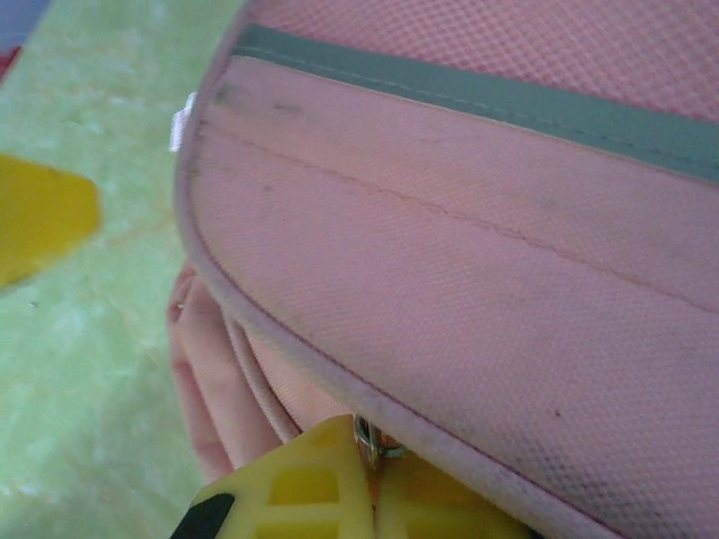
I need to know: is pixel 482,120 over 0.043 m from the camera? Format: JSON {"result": true}
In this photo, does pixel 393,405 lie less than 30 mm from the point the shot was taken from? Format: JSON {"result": false}
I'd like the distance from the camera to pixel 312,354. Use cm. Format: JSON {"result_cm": 6.9}
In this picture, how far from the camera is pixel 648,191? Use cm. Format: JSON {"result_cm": 6.6}
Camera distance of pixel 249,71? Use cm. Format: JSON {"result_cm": 10.7}
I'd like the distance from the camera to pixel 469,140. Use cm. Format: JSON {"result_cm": 7.9}
